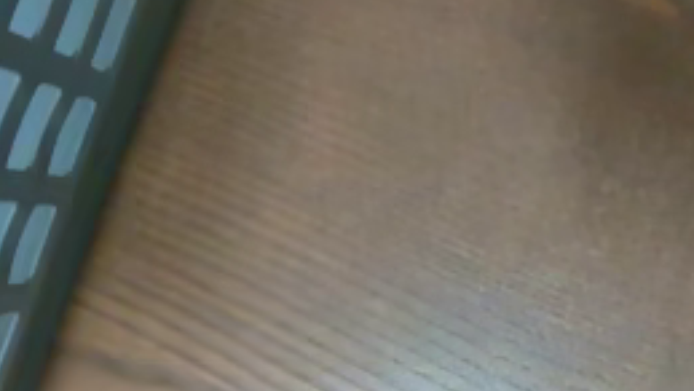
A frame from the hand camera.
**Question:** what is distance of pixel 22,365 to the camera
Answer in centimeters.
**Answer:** 32.2 centimeters

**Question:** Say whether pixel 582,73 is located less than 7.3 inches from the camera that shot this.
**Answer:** No

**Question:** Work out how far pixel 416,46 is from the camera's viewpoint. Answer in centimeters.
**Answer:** 31.8 centimeters

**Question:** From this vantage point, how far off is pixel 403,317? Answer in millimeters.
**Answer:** 309 millimeters

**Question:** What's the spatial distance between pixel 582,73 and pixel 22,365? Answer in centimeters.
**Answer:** 22.1 centimeters

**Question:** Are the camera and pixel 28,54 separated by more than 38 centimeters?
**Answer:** No

